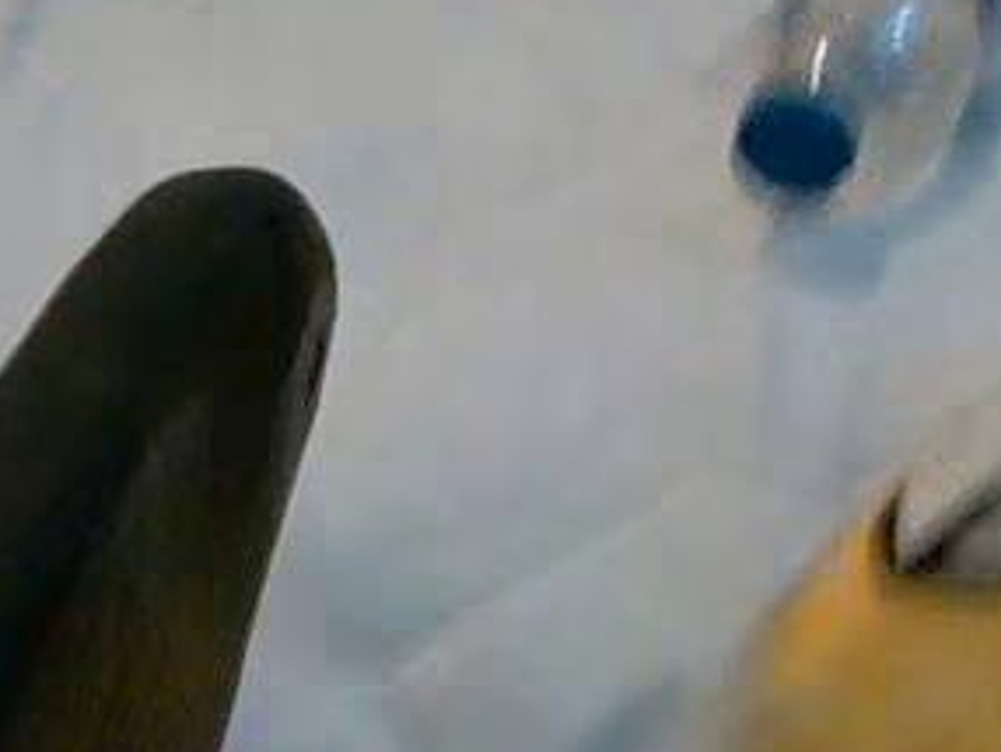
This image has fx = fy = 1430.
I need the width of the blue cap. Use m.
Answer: 0.030 metres
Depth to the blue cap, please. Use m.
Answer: 0.357 metres
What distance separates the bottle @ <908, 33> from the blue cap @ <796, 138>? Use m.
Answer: 0.063 metres
